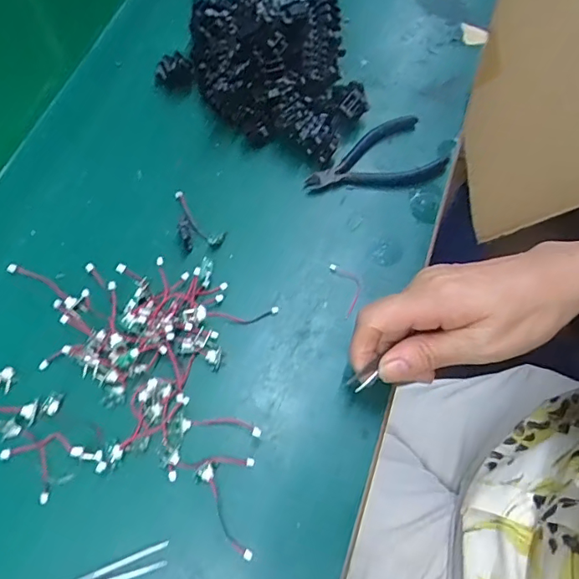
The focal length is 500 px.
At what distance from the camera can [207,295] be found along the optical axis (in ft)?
1.194

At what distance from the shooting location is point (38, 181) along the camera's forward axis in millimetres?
411

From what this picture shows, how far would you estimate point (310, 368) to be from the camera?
35.4 cm

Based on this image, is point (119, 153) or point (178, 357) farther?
point (119, 153)

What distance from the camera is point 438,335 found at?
0.296 meters

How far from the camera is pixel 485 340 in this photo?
0.938 ft

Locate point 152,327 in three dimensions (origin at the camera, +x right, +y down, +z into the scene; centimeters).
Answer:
(-9.2, 2.6, 33.8)

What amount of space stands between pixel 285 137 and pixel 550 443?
1.068ft

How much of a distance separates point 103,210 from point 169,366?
148 millimetres

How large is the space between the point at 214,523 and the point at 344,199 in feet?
0.853

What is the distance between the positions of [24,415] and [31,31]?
1356mm

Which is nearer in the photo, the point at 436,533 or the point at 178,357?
the point at 178,357

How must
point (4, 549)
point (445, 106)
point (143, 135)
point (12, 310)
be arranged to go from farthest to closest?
point (445, 106), point (143, 135), point (12, 310), point (4, 549)

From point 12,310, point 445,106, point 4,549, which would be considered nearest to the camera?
point 4,549

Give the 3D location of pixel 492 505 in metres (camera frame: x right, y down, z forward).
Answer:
(0.154, 0.165, 0.382)

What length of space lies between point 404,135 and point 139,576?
0.399 meters

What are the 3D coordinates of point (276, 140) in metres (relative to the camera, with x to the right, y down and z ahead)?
(-0.011, -0.125, 0.419)

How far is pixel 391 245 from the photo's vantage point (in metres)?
0.401

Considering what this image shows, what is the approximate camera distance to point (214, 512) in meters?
0.307

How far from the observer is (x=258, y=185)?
0.413 meters

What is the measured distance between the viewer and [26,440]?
12.65 inches

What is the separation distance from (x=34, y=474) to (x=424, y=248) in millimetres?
319

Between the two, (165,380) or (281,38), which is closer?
(165,380)
